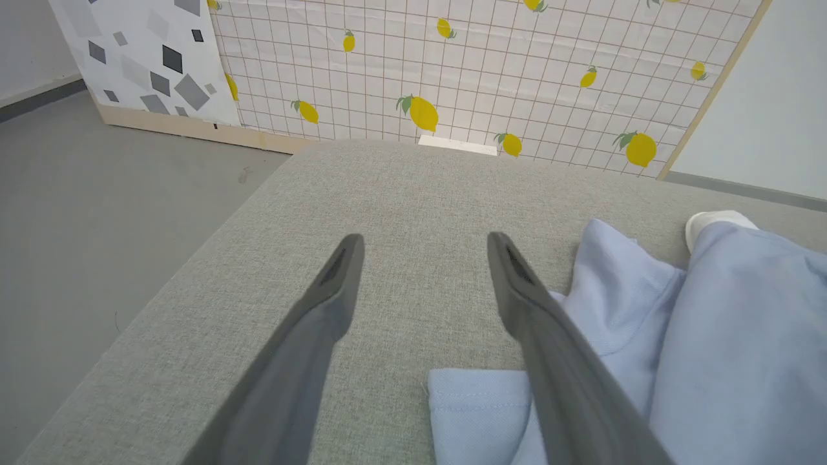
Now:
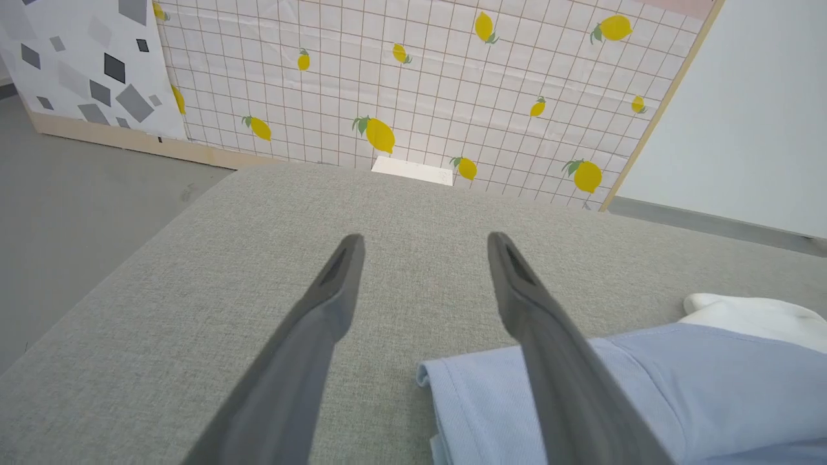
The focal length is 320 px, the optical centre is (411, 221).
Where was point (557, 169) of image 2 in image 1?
[607, 143]
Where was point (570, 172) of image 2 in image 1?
[621, 145]
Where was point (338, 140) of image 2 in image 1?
[383, 120]
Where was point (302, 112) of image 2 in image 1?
[347, 93]
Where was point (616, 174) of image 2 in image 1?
[672, 147]
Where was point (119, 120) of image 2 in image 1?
[178, 109]
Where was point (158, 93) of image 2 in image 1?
[213, 81]
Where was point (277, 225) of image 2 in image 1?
[350, 194]
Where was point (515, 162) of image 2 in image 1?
[563, 136]
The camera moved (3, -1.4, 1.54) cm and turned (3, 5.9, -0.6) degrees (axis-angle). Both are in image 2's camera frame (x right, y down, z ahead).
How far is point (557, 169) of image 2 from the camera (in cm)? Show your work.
In image 1: (607, 143)
Lens distortion: small
Corrected for the turn = (607, 143) rotated by (-3, -5.9, 0.6) degrees = (563, 166)
Parallax in x = 563 - 557 = 6 px, too small to triangulate
Depth ≈ 82.8 cm
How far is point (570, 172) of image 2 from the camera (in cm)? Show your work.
In image 1: (621, 145)
Lens distortion: small
Corrected for the turn = (621, 145) rotated by (-3, -5.9, 0.6) degrees = (575, 168)
Parallax in x = 575 - 570 = 5 px, too small to triangulate
Depth ≈ 82.9 cm
